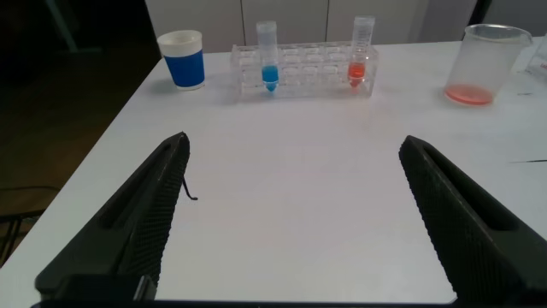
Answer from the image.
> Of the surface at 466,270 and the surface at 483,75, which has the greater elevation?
the surface at 466,270
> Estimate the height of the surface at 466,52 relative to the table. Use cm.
approx. 8.0 cm
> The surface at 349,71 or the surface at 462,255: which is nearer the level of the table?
the surface at 349,71
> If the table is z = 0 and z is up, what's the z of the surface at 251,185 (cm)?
approx. 0.0 cm
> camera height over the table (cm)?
approx. 24.9 cm
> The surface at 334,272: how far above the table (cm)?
approx. 0.0 cm
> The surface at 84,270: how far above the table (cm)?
approx. 19.2 cm
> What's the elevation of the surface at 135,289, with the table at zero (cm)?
approx. 19.2 cm
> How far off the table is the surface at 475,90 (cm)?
approx. 2.9 cm
